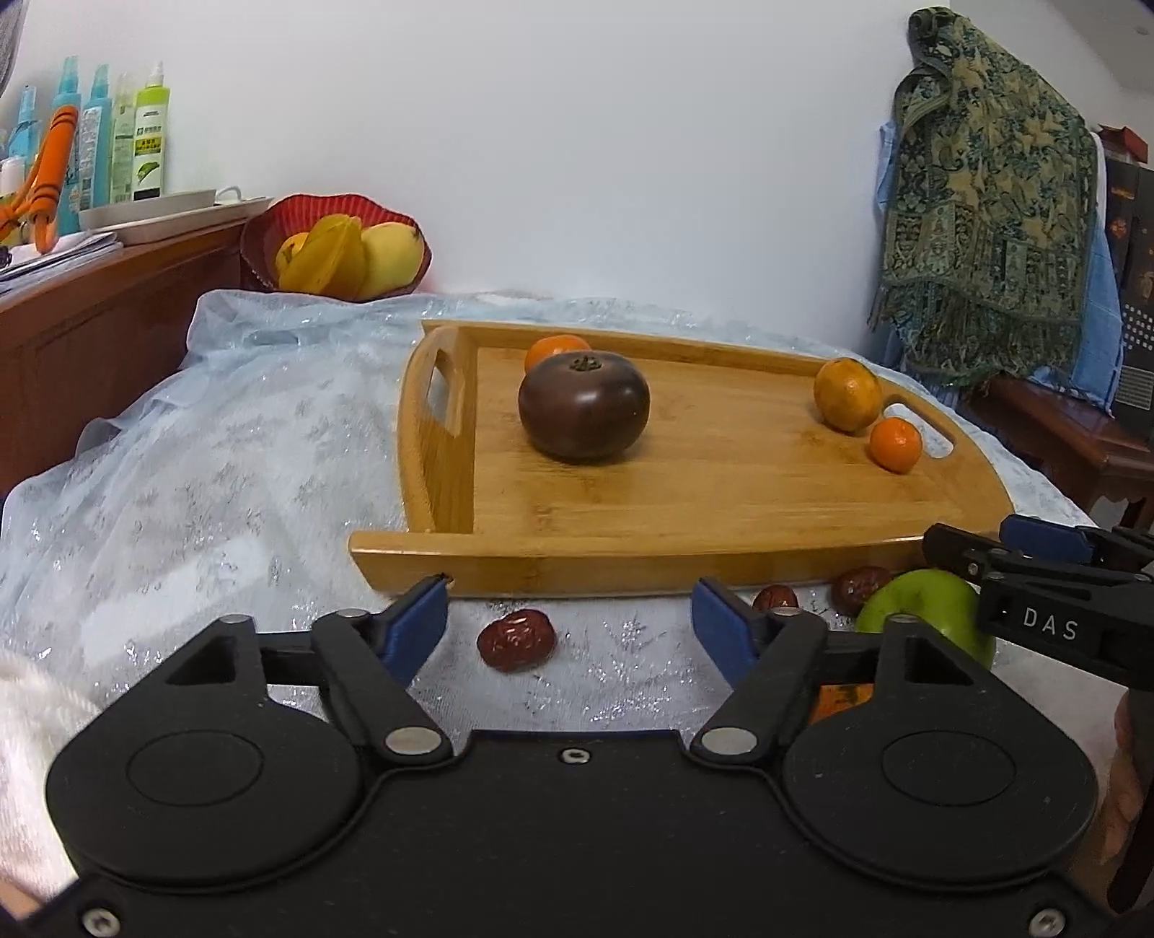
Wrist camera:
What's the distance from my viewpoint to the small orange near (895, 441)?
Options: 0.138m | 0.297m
0.297m
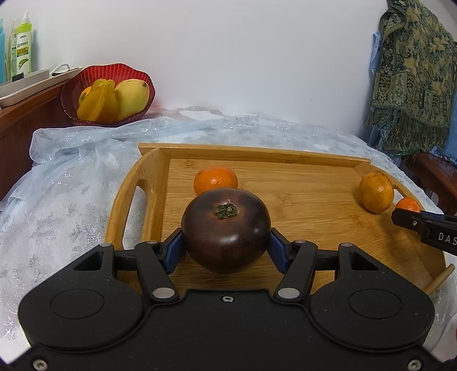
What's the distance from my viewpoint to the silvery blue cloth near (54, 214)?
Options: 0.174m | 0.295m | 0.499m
0.174m
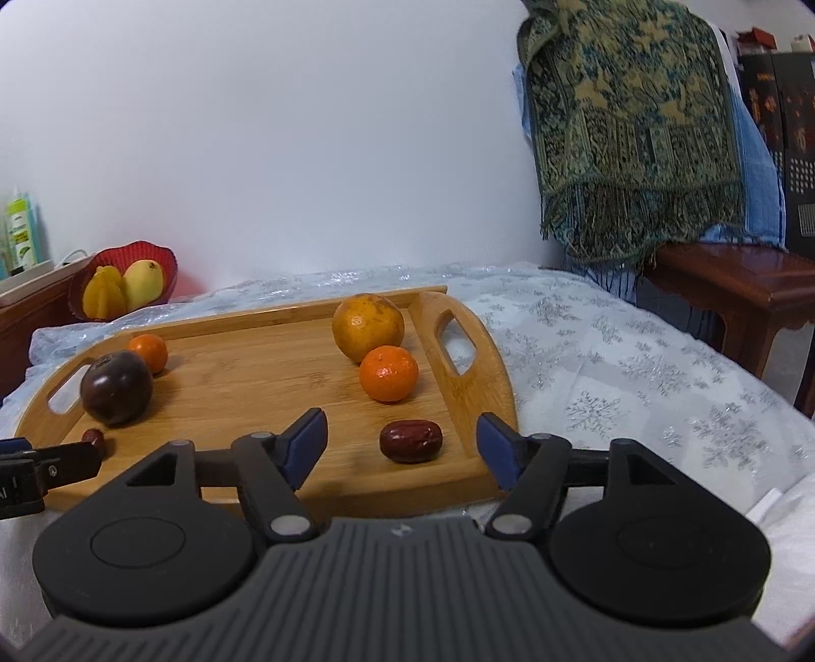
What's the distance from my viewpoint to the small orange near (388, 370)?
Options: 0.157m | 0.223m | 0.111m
0.223m
